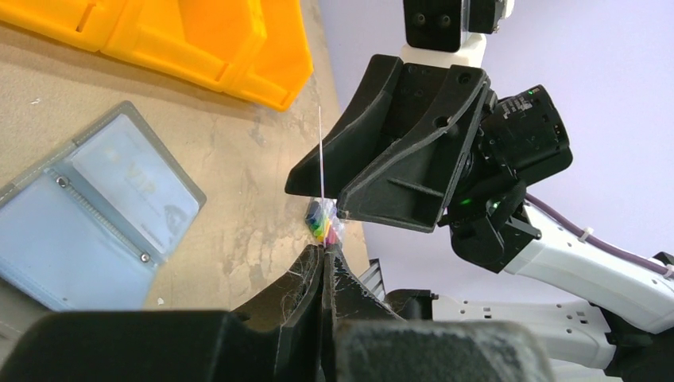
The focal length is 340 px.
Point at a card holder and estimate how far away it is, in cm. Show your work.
Position in the image: (102, 206)
Edge pixels: (42, 161), (147, 291)
Apparent size = √((147 − 42)² + (291 − 161)²) = 167 px
Actual size ≈ 10.1 cm
Distance from the camera = focal length × actual size ÷ apparent size = 340 × 10.1 ÷ 167 = 20.6 cm
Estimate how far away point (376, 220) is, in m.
0.180
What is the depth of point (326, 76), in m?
0.720
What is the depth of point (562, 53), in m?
0.620
